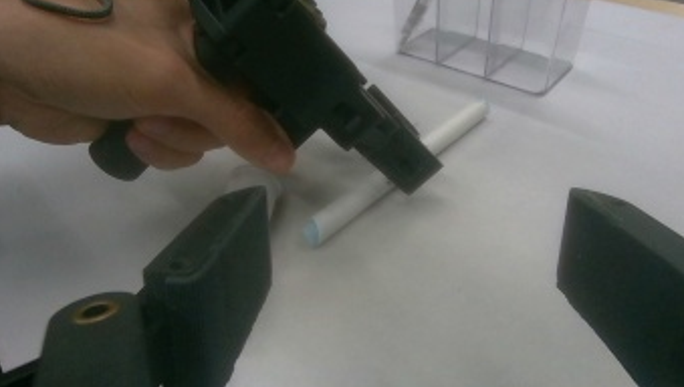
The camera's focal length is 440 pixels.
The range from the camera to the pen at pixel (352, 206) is 215 millimeters.
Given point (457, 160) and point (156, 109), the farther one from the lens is point (457, 160).
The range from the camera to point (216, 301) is 71 millimeters.
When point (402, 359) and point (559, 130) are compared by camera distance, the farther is point (559, 130).
